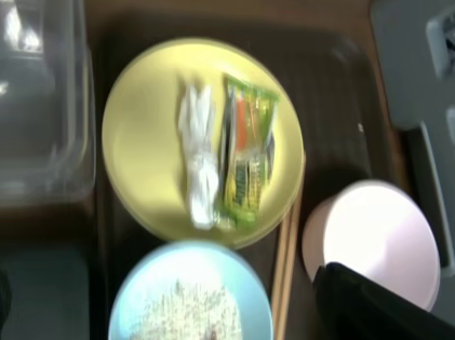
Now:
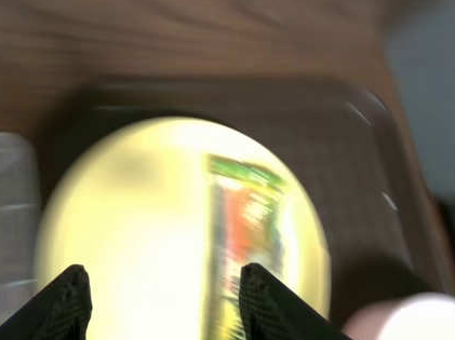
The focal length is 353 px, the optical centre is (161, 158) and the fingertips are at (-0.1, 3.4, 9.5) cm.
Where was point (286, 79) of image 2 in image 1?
[287, 26]
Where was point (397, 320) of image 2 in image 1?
[344, 201]
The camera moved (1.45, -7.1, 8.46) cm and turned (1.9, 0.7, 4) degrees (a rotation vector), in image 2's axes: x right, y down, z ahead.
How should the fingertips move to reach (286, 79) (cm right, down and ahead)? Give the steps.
In image 1: (287, 26)
Lens distortion: small
Without the rotation = (287, 26) rotated by (-1.9, -0.7, -4) degrees = (272, 32)
Disparity in y = 32 - 79 = -47 px
Pixels from centre = 32 - 158 = -126 px
Depth = (focal length × move down - pixels from centre × move ahead) / disparity = (353 × (-7.1) - (-126) × 8.46) / (-47) = (-2506.3 - (-1065.96)) / (-47) = -1440.34 / (-47) = 30.6 cm
Right of the camera = (x - centre x) × depth / focal length = (286 - 161) × 30.6 / 353 = 10.8 cm
Down from the camera = (y - centre y) × depth / focal length = (79 - 158) × 30.6 / 353 = -6.8 cm
Offset = (right, down, depth) - fingertips = (10.8, -6.8, 30.6) - (-0.1, 3.4, 9.5) = (10.9, -10.2, 21.1) cm
Between the fingers? no
